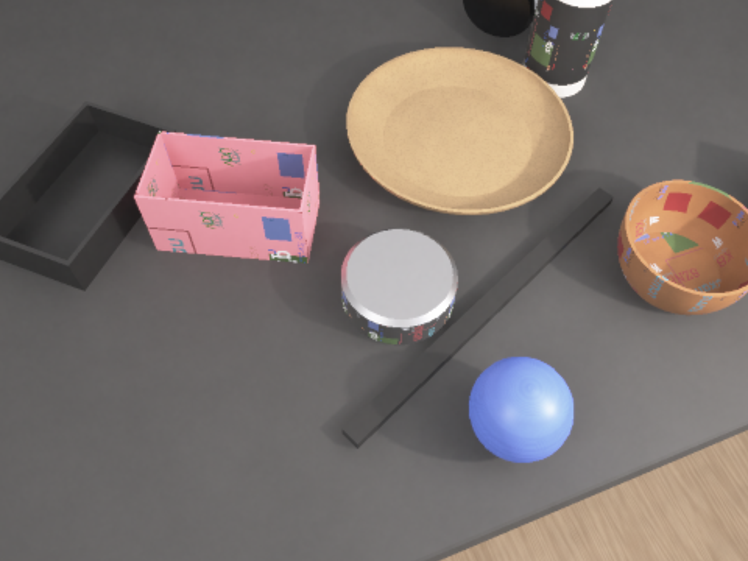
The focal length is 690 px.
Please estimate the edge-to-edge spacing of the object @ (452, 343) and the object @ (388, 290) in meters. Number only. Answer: 0.005
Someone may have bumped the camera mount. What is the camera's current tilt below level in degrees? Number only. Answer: 58
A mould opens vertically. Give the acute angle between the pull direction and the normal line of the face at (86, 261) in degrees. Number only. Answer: 90
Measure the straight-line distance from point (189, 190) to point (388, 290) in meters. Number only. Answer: 0.202
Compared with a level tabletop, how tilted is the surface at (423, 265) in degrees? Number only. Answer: 0
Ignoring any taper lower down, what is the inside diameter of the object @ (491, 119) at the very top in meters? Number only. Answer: 0.192
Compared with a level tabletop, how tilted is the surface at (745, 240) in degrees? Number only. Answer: 83
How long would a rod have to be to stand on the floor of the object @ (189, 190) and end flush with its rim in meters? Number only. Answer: 0.064
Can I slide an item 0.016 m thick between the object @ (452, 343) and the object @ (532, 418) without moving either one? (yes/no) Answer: Yes
